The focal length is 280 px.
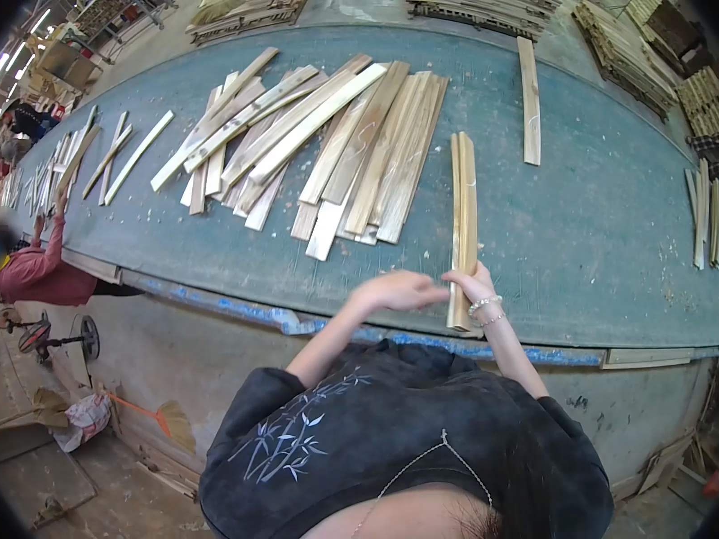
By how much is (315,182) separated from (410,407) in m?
0.484

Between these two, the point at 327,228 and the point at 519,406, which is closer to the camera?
the point at 519,406

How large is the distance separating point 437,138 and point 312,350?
52.3 cm

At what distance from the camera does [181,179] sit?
64.6 centimetres

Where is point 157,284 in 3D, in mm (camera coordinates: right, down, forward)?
(-582, 42, 641)

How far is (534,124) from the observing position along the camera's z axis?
510mm

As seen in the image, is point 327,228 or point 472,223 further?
point 327,228

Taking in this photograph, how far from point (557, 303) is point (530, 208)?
22.9cm

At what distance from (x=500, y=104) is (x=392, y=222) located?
1.488 ft

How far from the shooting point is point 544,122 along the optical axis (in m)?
0.541

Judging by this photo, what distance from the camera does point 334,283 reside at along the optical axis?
1.816 ft

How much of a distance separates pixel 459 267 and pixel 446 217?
17.8cm

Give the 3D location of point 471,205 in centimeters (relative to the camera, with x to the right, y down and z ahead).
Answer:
(20.4, -11.8, 46.7)

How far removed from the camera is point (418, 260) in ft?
1.838

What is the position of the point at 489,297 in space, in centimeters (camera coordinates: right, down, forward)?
(18.5, 4.0, 36.2)

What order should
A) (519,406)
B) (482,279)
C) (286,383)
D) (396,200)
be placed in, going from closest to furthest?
(519,406) → (286,383) → (482,279) → (396,200)

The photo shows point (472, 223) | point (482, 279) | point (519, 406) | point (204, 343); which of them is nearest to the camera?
point (519, 406)

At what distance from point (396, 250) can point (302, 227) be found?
0.675 feet

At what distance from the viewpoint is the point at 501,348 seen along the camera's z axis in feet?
1.143

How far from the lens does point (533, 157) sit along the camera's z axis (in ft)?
1.730

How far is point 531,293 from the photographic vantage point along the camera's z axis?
0.527 meters

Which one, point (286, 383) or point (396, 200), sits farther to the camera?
point (396, 200)

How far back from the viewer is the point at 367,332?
0.584 m
